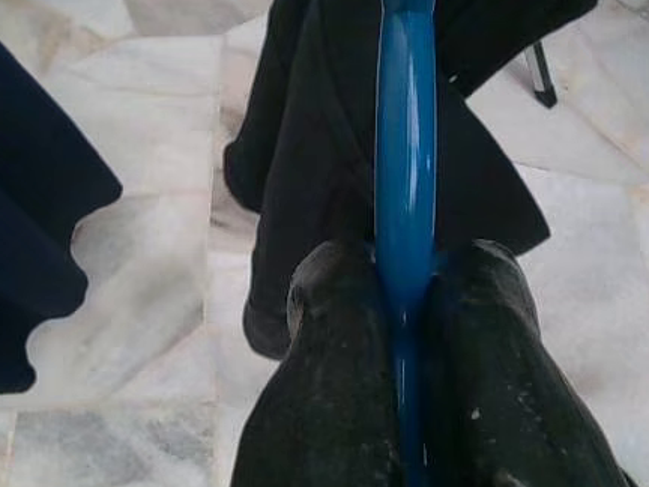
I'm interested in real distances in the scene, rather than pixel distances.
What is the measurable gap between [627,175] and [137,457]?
2.564 ft

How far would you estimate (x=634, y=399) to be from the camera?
2.399 feet

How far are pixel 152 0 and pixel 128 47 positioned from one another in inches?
4.07

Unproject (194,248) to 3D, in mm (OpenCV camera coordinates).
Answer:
(-182, 7, 854)

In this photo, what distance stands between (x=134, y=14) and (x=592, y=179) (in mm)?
792

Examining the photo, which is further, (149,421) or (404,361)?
(149,421)

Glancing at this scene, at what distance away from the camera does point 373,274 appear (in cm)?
8.5

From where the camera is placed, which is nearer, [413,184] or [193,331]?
[413,184]

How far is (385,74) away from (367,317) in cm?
4.0

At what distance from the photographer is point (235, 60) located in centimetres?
98.1

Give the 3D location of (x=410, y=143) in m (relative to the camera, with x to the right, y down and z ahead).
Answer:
(0.013, -0.015, 0.087)

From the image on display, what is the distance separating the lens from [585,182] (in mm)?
864

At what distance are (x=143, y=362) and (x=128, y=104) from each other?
417mm

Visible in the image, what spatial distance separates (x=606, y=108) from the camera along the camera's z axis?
91.2cm

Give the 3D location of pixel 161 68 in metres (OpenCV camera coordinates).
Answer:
(-0.262, -0.283, 0.981)

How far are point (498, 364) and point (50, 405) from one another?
820mm

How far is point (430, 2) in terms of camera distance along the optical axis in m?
0.092

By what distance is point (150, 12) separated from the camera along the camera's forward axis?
3.373 ft

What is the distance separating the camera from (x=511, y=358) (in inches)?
2.48

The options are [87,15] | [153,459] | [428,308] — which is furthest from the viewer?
[87,15]

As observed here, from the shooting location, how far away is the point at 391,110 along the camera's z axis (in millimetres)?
90

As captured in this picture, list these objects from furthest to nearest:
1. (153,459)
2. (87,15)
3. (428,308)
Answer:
(87,15), (153,459), (428,308)

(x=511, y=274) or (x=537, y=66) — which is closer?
(x=511, y=274)
